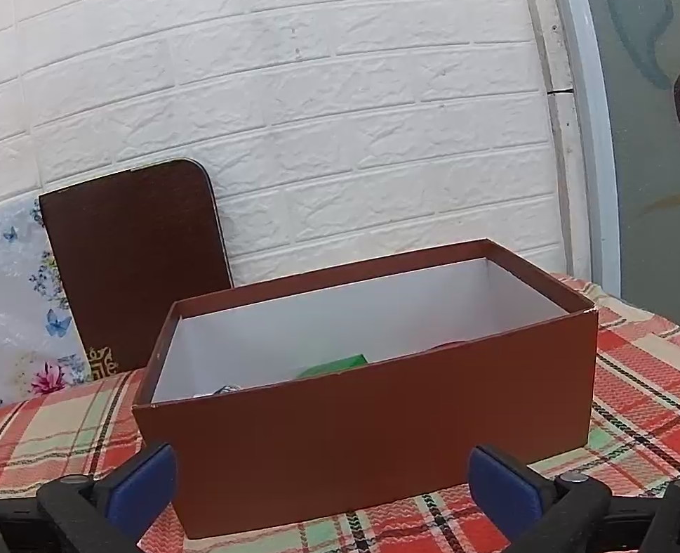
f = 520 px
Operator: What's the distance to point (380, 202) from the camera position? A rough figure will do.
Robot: 23 inches
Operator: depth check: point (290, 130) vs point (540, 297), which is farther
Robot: point (290, 130)
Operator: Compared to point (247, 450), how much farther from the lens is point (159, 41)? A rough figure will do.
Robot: 11 inches
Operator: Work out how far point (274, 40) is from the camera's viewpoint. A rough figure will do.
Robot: 22 inches
